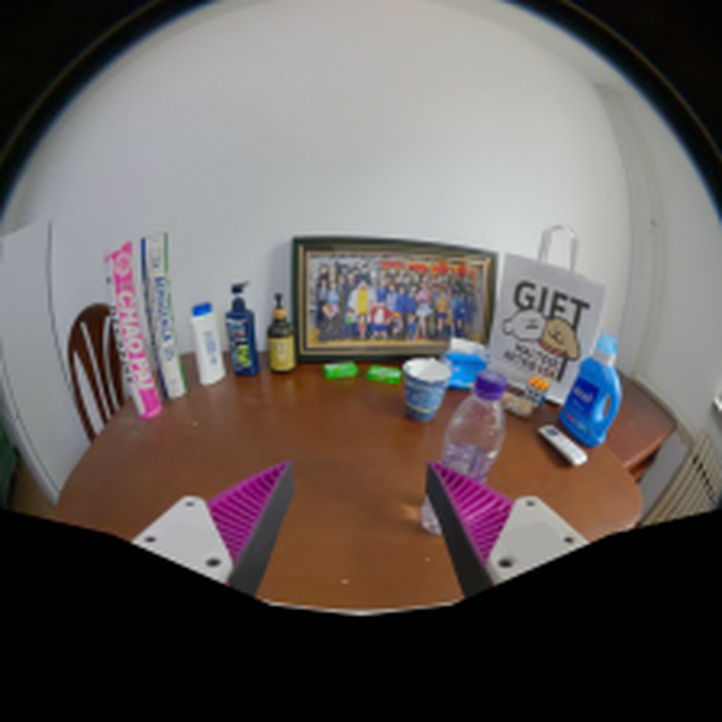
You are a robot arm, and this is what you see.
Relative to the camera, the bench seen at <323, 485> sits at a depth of 40.1 cm.
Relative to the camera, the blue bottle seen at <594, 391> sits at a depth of 44.0 cm.
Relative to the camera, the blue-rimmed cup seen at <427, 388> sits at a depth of 50.6 cm.
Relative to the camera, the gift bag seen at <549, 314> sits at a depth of 58.0 cm.
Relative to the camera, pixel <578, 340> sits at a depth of 52.7 cm.
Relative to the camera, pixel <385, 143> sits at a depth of 63.8 cm.
